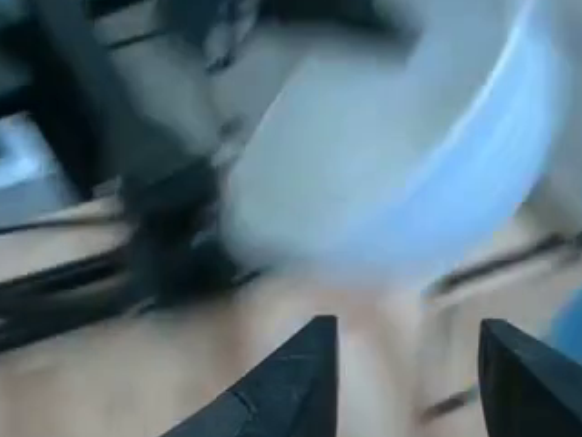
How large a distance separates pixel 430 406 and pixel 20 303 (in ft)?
1.292

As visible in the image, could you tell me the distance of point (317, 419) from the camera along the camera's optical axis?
0.082 meters

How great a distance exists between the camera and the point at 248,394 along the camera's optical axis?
0.239 feet

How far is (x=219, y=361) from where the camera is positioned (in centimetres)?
54.3

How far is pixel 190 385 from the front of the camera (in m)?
0.533

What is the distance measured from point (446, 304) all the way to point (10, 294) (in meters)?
0.413

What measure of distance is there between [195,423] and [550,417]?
1.71 inches

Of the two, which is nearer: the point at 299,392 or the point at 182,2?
the point at 299,392

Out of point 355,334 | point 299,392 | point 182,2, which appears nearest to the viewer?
point 299,392

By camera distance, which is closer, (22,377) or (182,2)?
(182,2)

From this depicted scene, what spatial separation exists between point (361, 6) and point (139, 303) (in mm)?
416

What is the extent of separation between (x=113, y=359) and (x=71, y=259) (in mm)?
141

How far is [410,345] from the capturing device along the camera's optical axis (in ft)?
1.691

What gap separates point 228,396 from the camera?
7.3cm

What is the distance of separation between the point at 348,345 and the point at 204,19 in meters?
0.372

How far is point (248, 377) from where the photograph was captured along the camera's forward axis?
0.079 m

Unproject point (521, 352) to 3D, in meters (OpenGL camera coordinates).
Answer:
(0.034, -0.020, -0.082)

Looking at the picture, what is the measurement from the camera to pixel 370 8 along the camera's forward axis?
0.283m

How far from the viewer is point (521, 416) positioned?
7.9 cm

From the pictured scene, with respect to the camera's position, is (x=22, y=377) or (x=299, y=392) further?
(x=22, y=377)

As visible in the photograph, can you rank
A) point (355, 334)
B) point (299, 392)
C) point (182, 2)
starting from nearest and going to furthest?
point (299, 392) < point (182, 2) < point (355, 334)

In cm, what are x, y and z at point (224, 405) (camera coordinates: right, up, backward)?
(-0.8, -2.2, -7.0)

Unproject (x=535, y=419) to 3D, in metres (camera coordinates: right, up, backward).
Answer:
(0.033, -0.027, -0.074)
